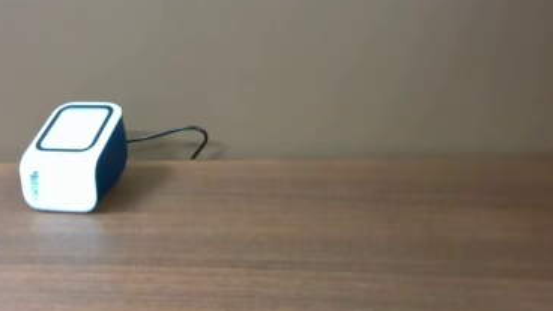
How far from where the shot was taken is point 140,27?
1.951 ft

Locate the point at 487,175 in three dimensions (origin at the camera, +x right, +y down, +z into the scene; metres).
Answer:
(0.249, 0.023, 0.588)

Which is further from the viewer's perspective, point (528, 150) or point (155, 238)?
point (528, 150)

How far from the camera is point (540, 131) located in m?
0.637

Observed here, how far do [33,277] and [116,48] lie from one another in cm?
30.5

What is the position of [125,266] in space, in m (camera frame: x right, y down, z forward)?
(-0.137, 0.101, 0.433)

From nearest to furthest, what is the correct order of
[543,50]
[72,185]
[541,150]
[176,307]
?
[176,307], [72,185], [543,50], [541,150]

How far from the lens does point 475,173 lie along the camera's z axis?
1.946 ft

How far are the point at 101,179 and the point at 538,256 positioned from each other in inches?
17.14

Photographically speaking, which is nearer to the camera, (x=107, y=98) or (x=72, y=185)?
(x=72, y=185)

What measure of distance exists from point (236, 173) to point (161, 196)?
0.328ft

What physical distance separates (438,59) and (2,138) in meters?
0.586

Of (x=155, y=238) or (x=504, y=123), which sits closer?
(x=155, y=238)

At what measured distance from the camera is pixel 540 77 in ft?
2.004

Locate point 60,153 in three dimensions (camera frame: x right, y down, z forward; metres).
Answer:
(-0.233, -0.002, 0.513)

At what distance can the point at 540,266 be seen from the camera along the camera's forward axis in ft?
1.403

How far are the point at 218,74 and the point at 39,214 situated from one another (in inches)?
10.54

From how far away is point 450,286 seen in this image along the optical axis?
15.86 inches

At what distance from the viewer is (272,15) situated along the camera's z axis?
587 mm

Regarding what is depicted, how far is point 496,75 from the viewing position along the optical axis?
2.004ft

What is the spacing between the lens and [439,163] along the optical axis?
622 mm

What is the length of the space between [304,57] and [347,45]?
5.4 cm

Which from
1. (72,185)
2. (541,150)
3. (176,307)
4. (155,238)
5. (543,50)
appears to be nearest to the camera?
(176,307)
